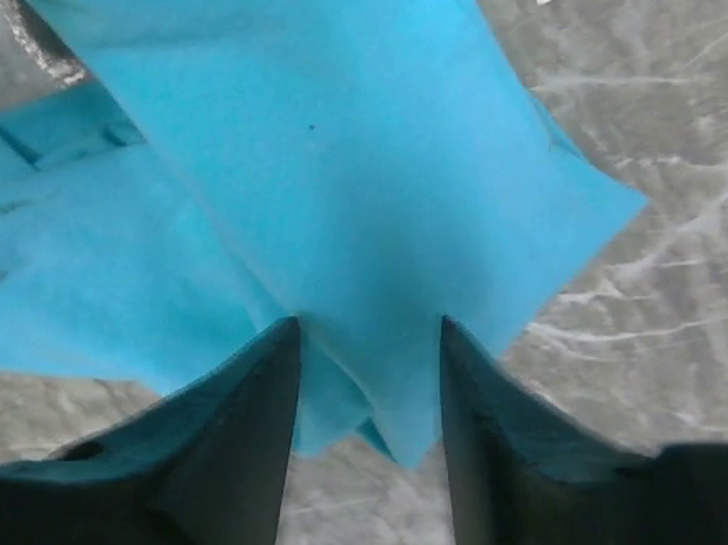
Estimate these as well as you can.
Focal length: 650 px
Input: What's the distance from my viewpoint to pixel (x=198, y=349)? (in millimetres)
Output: Approx. 195mm
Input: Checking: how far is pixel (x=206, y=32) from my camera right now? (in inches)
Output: Approx. 5.5in
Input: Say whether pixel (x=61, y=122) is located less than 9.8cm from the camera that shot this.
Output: No
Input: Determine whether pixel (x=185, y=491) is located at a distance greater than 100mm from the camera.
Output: No
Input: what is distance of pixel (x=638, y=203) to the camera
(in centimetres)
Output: Approx. 19.3cm
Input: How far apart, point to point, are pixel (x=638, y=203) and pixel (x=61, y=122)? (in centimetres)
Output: Approx. 16.8cm
